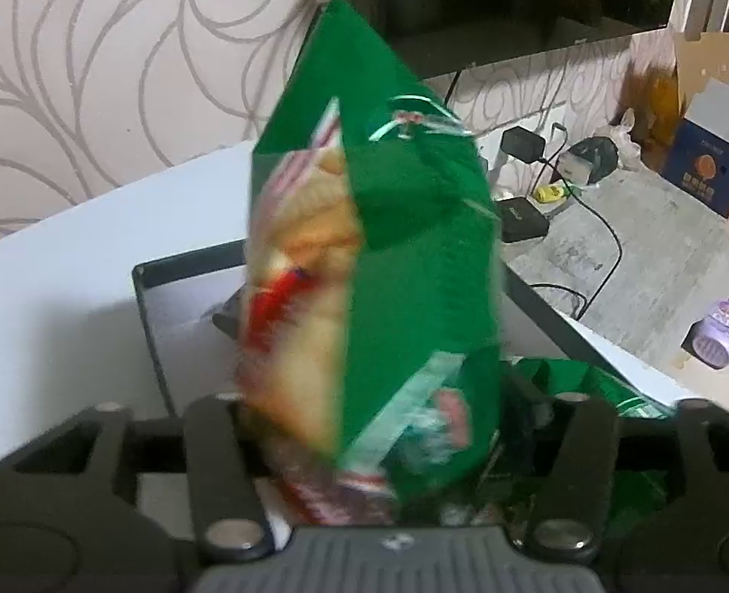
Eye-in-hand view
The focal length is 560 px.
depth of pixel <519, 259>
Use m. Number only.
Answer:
0.926
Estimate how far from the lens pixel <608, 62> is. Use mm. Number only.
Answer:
1089
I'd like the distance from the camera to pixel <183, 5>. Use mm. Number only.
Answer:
433
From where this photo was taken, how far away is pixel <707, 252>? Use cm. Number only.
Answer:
98.5
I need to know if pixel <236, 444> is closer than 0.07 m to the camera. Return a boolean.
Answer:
false
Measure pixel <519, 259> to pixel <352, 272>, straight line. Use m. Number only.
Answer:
0.873
